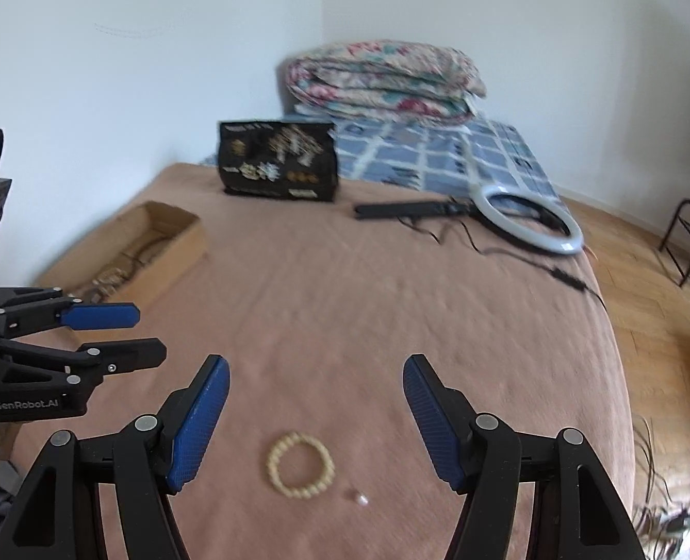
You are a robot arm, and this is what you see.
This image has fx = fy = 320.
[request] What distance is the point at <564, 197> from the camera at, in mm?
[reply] Estimated at 1417 millimeters.
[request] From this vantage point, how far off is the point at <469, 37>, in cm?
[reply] The depth is 109.7 centimeters.
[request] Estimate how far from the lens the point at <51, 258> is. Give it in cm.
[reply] 42.9 centimeters, roughly.
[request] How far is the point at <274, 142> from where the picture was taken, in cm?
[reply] 52.9 centimeters or so.
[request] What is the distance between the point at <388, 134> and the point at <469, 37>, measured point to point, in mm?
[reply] Around 827 millimeters.
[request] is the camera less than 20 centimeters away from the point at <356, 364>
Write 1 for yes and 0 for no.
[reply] 0
